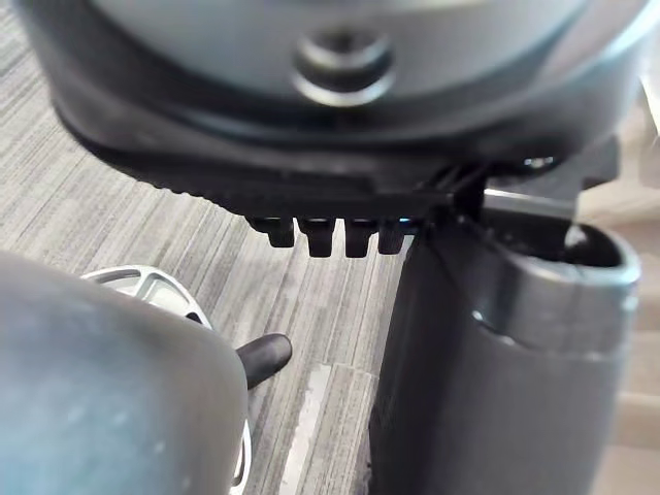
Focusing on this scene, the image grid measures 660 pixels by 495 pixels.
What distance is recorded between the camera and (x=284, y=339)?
591mm

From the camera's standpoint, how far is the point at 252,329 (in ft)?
2.046

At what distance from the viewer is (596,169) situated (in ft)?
0.164

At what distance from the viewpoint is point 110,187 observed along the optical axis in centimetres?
65.6

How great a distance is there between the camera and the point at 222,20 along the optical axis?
1.66 inches

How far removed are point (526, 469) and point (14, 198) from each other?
3.011 ft

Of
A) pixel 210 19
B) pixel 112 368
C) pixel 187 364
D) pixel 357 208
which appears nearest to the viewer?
pixel 210 19

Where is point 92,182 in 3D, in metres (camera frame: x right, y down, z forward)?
(-0.536, -0.176, 0.653)

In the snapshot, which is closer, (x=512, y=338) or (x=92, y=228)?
(x=512, y=338)

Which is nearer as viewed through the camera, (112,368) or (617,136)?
(617,136)

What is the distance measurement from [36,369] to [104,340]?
21 mm

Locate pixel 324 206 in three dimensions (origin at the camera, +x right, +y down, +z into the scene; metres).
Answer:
(-0.005, -0.014, 0.075)

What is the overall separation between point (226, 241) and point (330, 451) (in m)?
0.472

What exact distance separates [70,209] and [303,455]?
0.679 m

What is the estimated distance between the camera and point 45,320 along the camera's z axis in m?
0.094

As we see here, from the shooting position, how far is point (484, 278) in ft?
0.164

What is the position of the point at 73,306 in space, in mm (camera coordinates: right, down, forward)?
(-92, 14, 104)

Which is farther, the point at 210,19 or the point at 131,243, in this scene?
the point at 131,243

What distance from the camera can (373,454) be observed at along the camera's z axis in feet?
0.242

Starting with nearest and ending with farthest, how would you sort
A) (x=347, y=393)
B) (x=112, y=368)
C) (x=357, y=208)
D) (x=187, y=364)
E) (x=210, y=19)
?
(x=210, y=19) → (x=357, y=208) → (x=112, y=368) → (x=187, y=364) → (x=347, y=393)

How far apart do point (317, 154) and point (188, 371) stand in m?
0.116

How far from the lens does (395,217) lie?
7.6cm

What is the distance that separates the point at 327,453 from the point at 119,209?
2.136ft
